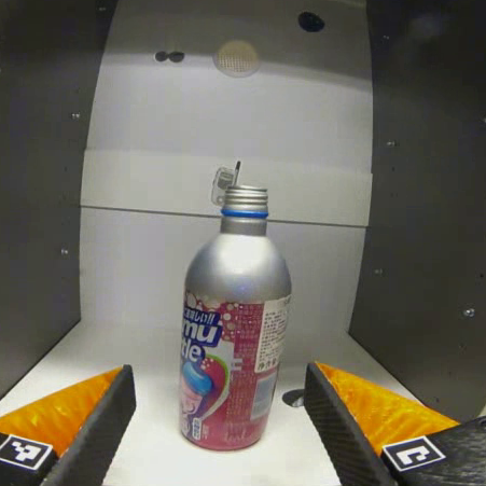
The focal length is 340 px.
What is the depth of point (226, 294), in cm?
16.5
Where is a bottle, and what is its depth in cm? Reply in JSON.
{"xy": [236, 306], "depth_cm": 16.4}
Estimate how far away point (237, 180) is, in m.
0.376
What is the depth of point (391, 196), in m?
0.330
